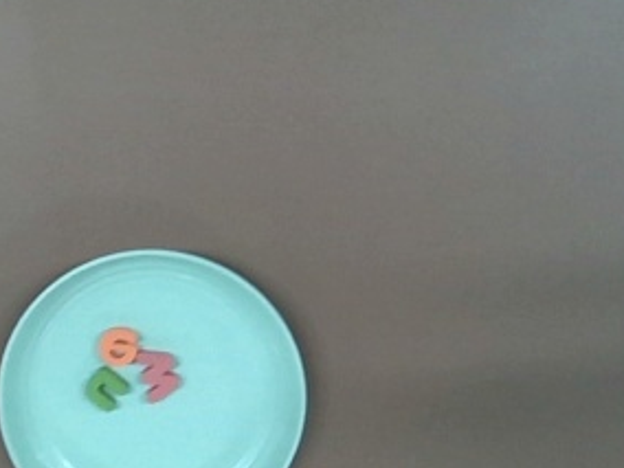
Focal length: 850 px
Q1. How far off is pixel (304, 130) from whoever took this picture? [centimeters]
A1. 55.1 cm or so.

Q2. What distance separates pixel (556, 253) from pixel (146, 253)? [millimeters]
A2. 268 mm

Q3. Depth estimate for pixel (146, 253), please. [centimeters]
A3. It's roughly 52.1 cm from the lens.

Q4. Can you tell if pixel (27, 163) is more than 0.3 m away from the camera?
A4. Yes.

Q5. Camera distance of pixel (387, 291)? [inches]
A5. 22.5 in from the camera.

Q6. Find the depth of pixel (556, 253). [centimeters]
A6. Close to 58.1 cm.

